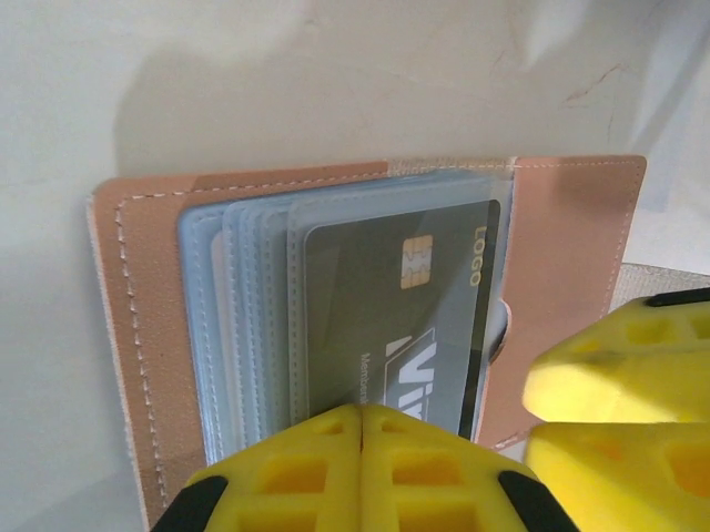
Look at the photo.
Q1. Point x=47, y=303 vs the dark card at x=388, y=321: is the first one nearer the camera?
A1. yes

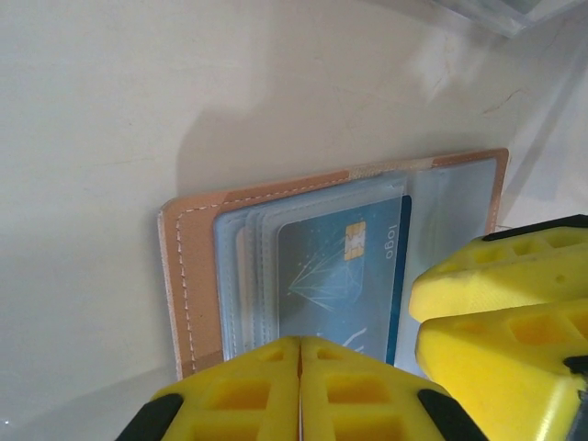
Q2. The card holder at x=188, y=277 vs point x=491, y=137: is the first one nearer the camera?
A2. yes

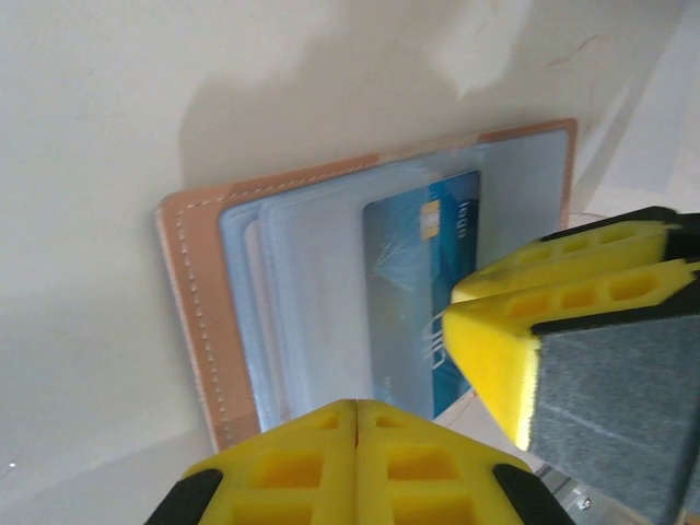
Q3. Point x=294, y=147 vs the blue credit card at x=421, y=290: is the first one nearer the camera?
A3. yes

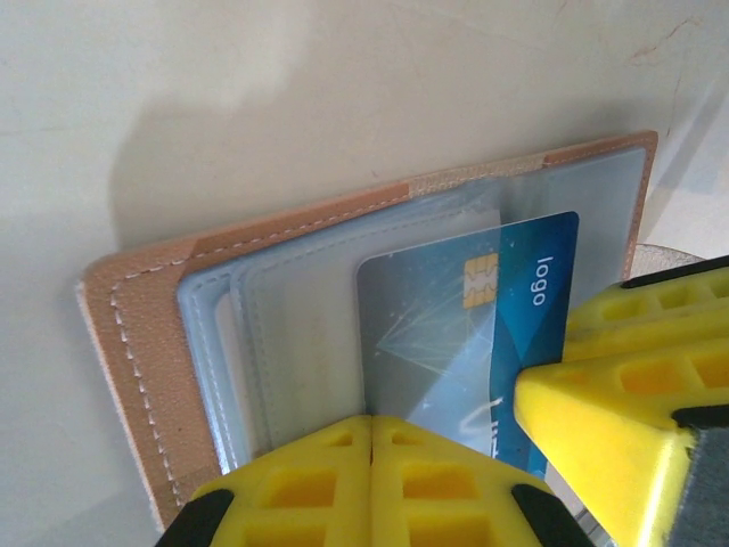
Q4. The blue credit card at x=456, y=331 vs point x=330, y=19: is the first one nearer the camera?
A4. no

